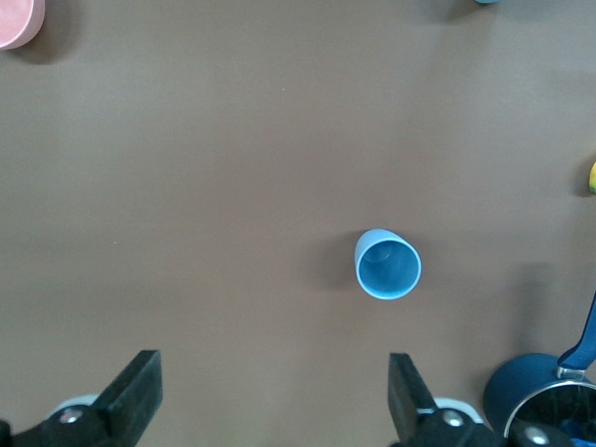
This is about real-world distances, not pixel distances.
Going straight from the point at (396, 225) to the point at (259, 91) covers 270 millimeters.
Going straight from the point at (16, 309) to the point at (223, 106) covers 460 millimeters.
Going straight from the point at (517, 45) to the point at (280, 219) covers 398 millimeters.
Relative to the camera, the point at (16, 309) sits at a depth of 615 millimeters.
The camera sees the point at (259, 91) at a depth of 532 millimeters.
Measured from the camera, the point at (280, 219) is 569 millimeters away.
